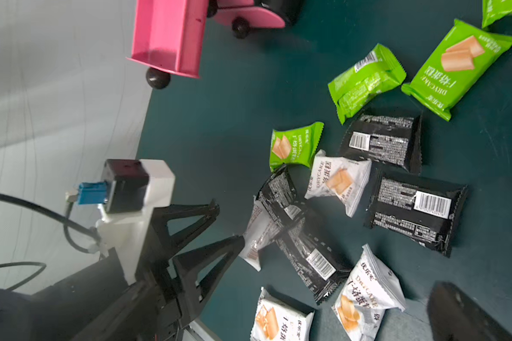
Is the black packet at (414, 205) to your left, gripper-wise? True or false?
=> false
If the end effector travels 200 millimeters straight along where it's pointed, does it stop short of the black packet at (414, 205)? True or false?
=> false
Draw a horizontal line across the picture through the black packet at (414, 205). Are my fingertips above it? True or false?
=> false
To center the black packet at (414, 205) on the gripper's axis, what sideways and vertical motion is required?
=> right: 110 millimeters / down: 72 millimeters
